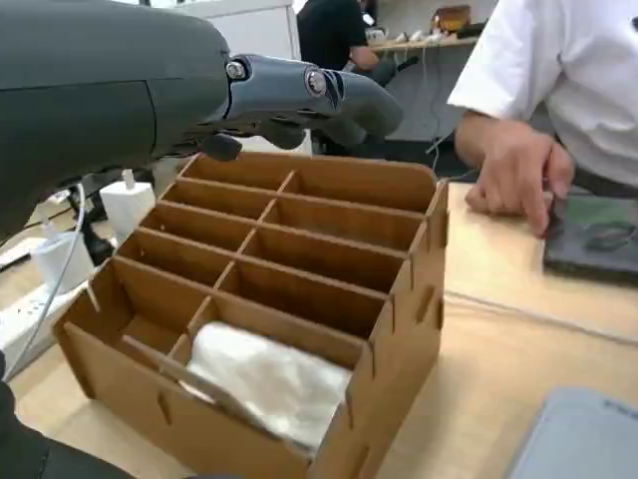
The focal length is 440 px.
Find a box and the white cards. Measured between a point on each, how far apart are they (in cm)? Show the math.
Box: at (402, 289), depth ≈ 21.4 cm
White cards: at (271, 383), depth ≈ 21.0 cm
Offset across the image ≈ 7.9 cm
Depth offset = 21.4 - 21.0 = 0.4 cm
Distance = √(offset across the image² + depth offset²) = √(7.9² + 0.4²) = 7.9 cm
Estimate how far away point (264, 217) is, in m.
0.275
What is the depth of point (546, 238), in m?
0.415
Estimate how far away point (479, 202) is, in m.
0.490
